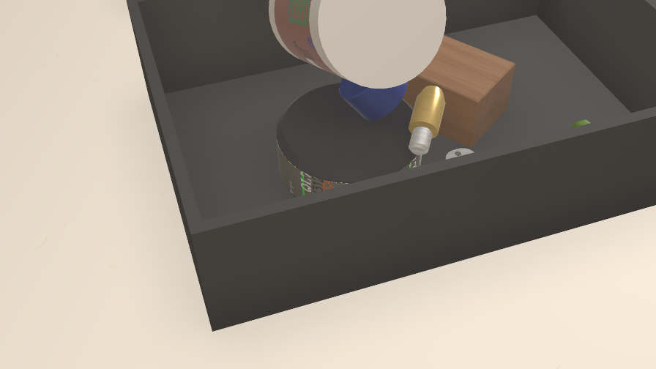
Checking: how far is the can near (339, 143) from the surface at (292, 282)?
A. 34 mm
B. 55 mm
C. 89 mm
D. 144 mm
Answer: C
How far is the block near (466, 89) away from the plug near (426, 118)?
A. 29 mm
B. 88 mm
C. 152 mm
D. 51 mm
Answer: D
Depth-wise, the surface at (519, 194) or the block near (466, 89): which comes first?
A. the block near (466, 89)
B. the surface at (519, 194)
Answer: B
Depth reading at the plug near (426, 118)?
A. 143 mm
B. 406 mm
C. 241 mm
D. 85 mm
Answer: B
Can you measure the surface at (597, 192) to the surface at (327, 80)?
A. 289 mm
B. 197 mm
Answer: B
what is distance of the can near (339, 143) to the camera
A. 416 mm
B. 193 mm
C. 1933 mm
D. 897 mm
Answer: A
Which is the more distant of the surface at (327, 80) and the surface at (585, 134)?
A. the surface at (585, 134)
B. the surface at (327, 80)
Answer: B
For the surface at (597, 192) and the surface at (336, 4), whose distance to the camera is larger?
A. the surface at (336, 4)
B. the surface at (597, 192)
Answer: B
